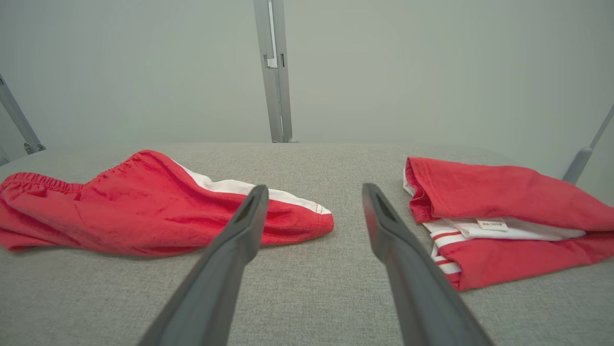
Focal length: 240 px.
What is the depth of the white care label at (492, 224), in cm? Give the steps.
Physical span ≈ 2.7 cm
Opposite edges: (478, 224), (506, 224)
Apparent span = 506 - 478 = 28 px
Depth = focal length * physical span / apparent span = 240 * 2.7 / 28 = 23.1 cm
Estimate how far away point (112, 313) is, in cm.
19.0
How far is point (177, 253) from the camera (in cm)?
23.1
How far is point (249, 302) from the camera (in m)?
0.195
